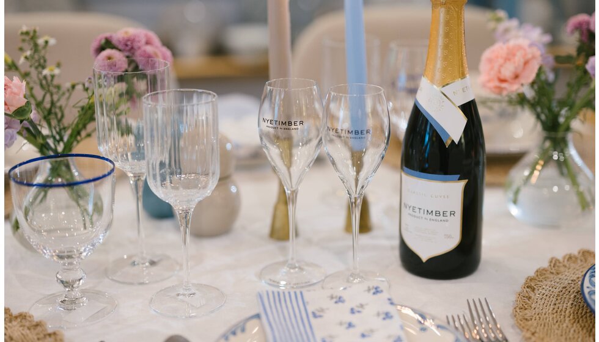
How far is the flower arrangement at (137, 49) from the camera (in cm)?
92.2
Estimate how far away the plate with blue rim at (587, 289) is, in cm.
73.0
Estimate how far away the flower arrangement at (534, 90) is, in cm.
100.8
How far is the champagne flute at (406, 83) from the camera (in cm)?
107.0
